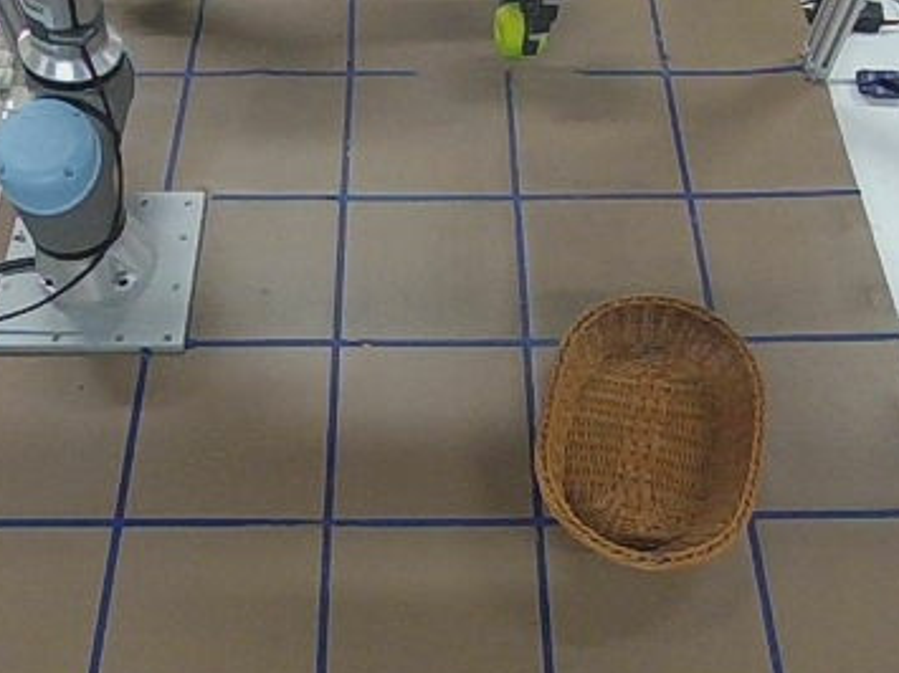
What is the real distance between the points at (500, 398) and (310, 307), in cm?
27.5
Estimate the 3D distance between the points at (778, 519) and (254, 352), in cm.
65.6
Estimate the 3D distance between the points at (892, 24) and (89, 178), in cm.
133.5
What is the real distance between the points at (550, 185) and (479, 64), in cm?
26.5
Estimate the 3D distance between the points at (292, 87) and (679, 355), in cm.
70.4
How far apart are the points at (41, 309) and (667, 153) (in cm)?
88.1
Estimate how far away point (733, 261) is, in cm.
124.4
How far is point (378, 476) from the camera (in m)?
1.090
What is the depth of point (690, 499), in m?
1.059
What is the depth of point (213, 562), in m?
1.042
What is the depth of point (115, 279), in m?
1.169
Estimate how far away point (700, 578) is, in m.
1.029
